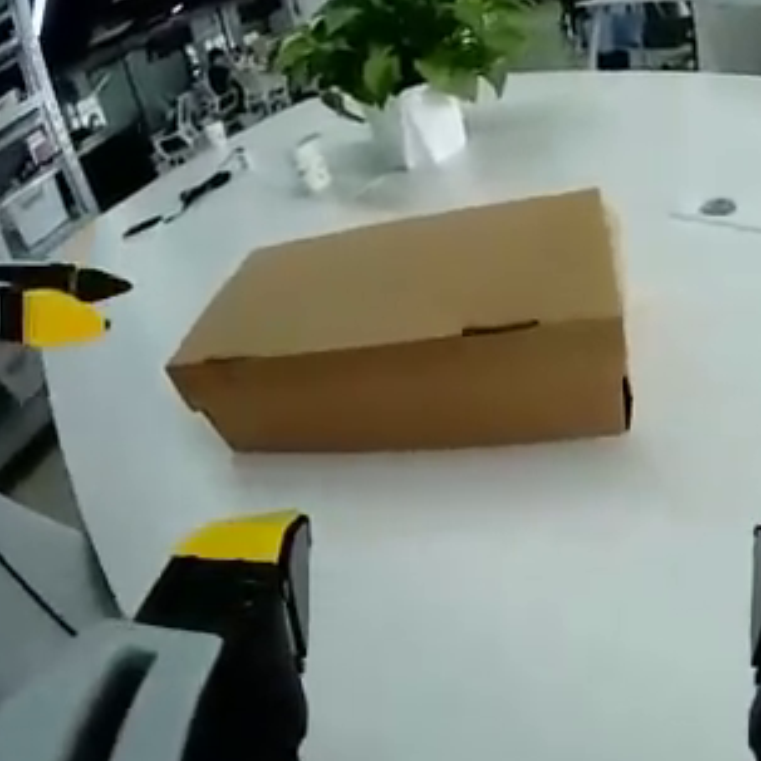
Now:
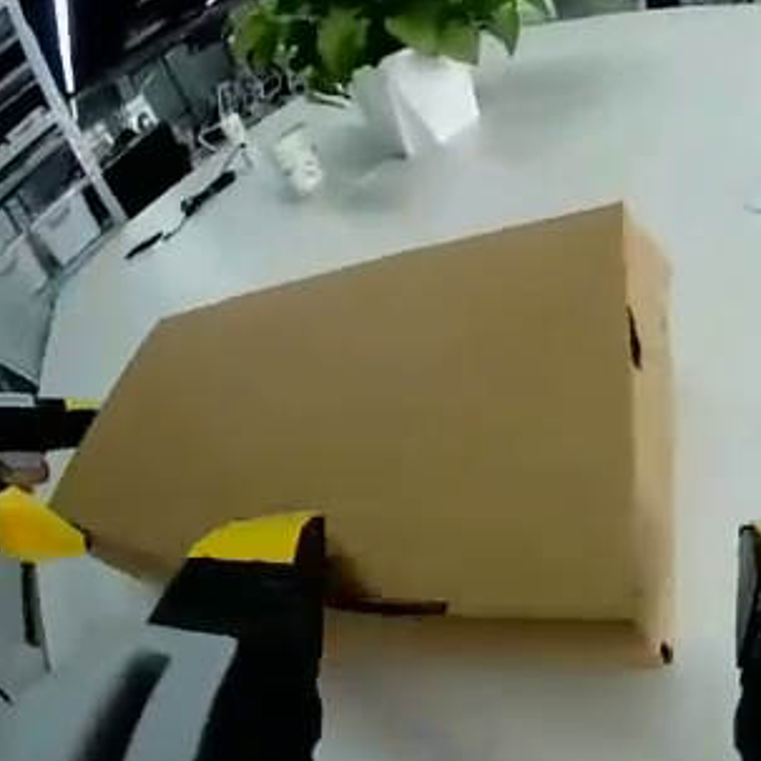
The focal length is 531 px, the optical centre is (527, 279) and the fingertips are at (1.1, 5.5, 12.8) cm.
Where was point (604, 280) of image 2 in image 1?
[591, 236]
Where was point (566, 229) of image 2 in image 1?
[555, 203]
